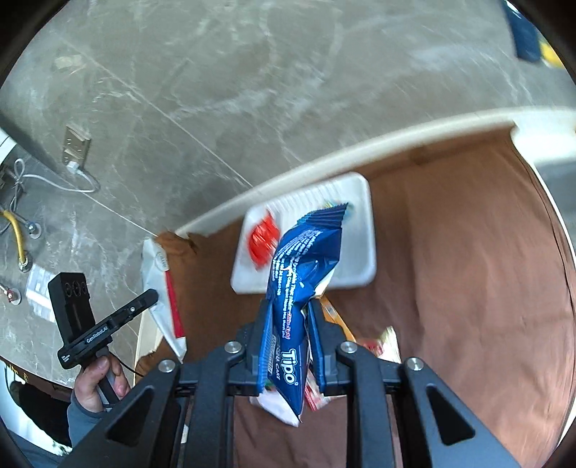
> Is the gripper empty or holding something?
Holding a packet
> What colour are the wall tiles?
Grey
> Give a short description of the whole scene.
A black gripper holds a blue snack packet above a brown-covered surface, with a white container and more packets below it. Grey marble-patterned tiles run along the wall behind, with a socket and cables at the left. A person's hand holding a black device shows near the left edge.
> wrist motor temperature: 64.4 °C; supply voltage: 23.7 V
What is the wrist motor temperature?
64.4 °C
> Now determine: the point at [374, 286] or the point at [219, 271], which is farther from the camera? Reply in plain English.
Of the point at [374, 286] and the point at [219, 271], the one sitting further away is the point at [219, 271].
